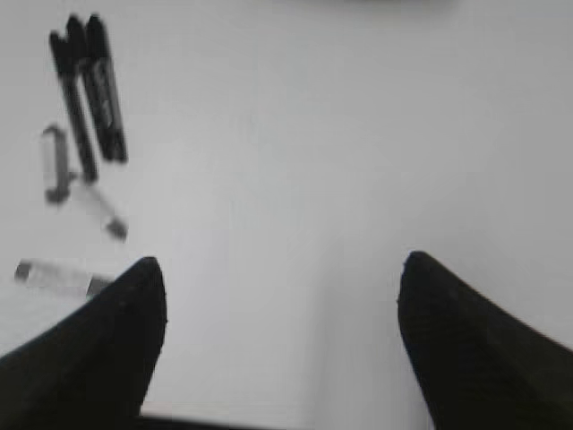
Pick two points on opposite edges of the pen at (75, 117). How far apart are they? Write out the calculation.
Real size ≈ 12.5 cm
Opposite edges: (56, 33), (91, 182)
Size in pixels = √((91 - 56)² + (182 - 33)²) = 153 px
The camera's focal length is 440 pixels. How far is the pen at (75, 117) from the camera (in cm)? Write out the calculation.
Depth = focal length · real size / size in pixels = 440 · 12.5 / 153 = 35.9 cm
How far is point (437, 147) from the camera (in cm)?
34.3
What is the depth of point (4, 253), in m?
0.317
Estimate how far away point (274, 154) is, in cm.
33.8
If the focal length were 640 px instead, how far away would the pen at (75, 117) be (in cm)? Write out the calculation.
Depth = focal length · real size / size in pixels = 640 · 12.5 / 153 = 52.3 cm
